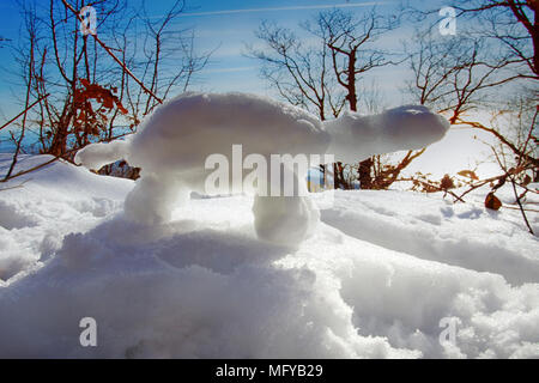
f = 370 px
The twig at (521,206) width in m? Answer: 0.006
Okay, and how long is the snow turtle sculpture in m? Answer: 0.522
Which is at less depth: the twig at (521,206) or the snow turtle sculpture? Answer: snow turtle sculpture
